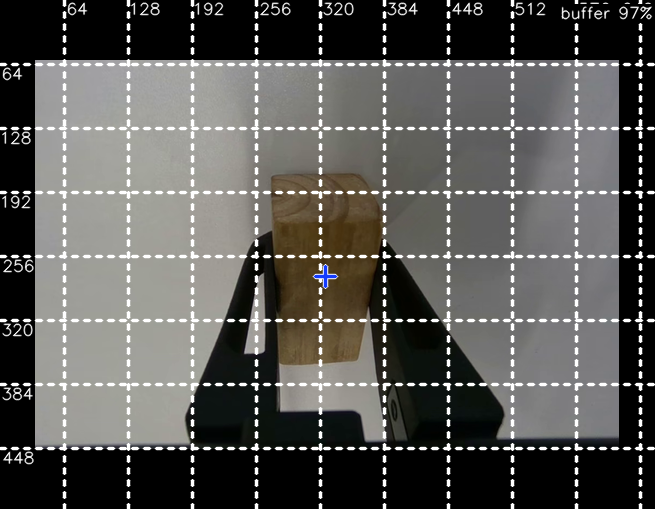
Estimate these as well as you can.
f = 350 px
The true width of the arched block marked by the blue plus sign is 0.026 meters.
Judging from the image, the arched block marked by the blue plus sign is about 0.060 meters long.
